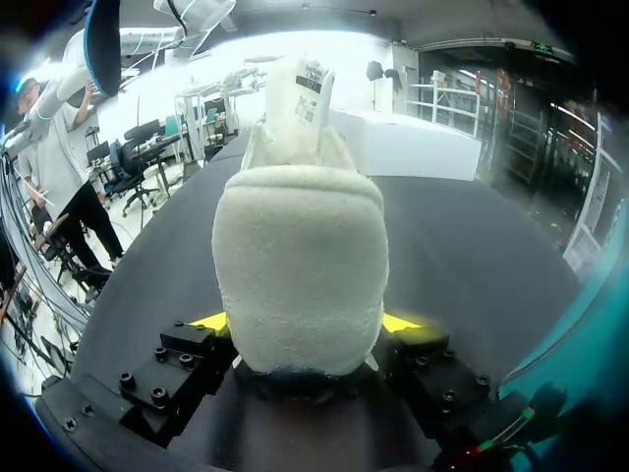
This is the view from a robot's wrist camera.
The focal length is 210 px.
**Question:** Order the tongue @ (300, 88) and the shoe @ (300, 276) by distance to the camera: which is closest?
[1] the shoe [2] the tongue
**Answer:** 1

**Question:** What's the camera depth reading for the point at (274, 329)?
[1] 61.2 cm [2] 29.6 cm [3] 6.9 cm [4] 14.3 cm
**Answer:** 3

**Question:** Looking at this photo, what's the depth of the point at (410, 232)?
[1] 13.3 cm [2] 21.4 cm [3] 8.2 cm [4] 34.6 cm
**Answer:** 2

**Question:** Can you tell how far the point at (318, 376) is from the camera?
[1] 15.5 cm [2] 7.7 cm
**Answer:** 2

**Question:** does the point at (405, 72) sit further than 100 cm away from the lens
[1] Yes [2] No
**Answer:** 1

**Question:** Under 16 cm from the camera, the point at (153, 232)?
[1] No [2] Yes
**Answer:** 1

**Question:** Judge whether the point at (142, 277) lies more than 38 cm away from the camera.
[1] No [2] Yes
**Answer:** 1

